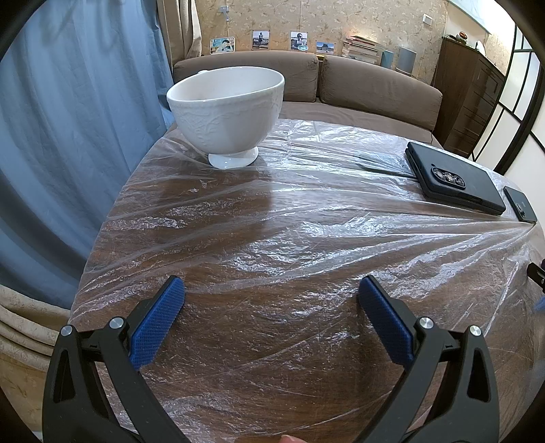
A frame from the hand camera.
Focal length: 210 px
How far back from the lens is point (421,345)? The estimated depth of point (421,345) from the camera is 4.8 centimetres.
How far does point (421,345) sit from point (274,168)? distance from point (274,168) to point (421,345) is roughly 15.1 centimetres
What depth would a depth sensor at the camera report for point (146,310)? The scene depth at point (146,310) is 6.9 centimetres.
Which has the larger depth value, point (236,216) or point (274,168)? In terms of distance to the camera, between point (236,216) and point (274,168) the larger belongs to point (274,168).
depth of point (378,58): Point (378,58) sits 98.2 centimetres from the camera.
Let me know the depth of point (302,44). The estimated depth of point (302,44) from the camera is 102.5 centimetres.
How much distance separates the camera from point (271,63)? Point (271,63) sits 99.8 centimetres from the camera.
